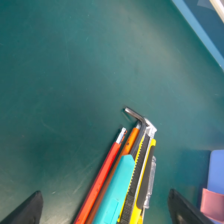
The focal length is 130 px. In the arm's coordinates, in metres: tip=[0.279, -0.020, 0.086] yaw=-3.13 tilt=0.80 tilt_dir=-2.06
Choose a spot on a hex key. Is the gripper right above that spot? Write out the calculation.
Hex key: at (137, 118)
Spot straight below the gripper: (77, 174)
Gap right in the picture ≈ 0.095 m
Gap up in the picture ≈ 0.076 m
Picture right, in the arm's axes = (cos(yaw), sin(yaw)) = (cos(-3.13), sin(-3.13)) = (-1.000, -0.012)
Picture up, in the arm's axes = (-sin(yaw), cos(yaw)) = (0.012, -1.000)
Move = gap right * picture right + gap up * picture up = 0.095 * (-1.000, -0.012) + 0.076 * (0.012, -1.000) = (-0.094, -0.077) m
New position = tip + move = (0.279, -0.020) + (-0.094, -0.077) = (0.185, -0.097) m
Distance to move = sqrt((-0.094)^2 + (-0.077)^2) = 0.122 m
Lined up (within 0.02 m)? 0.122 >= 0.02, so no
